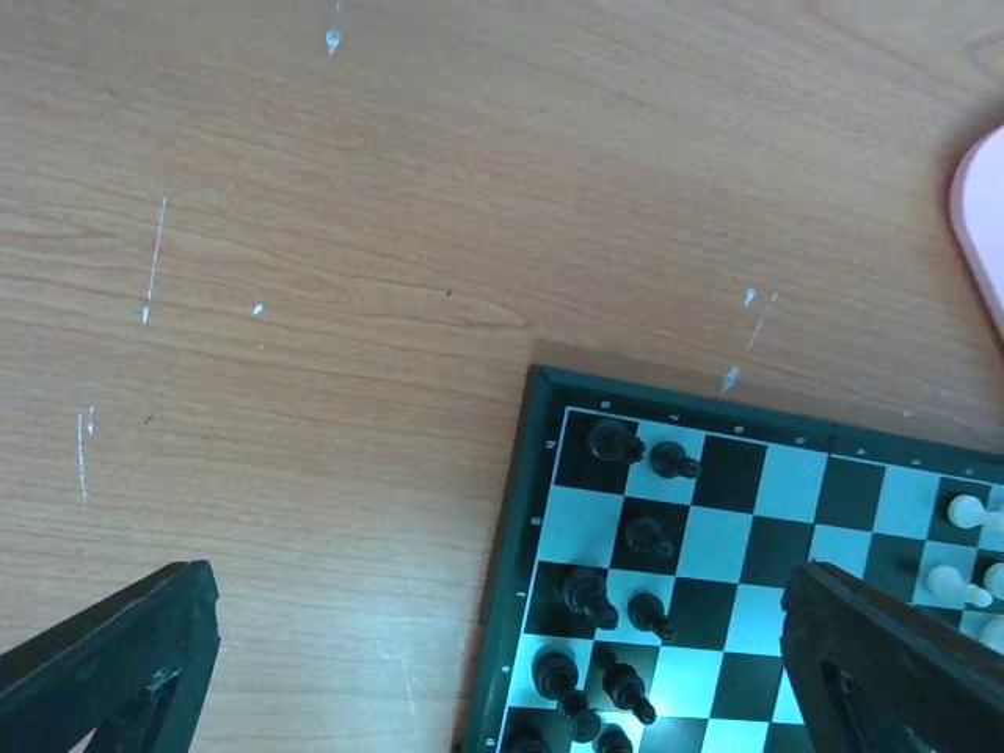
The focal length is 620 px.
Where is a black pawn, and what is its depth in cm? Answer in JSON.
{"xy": [647, 612], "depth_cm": 25.7}
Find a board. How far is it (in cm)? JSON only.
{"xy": [793, 490], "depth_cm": 27.4}
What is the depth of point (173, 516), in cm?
23.6
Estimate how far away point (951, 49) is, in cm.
29.1
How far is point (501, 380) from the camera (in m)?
0.259
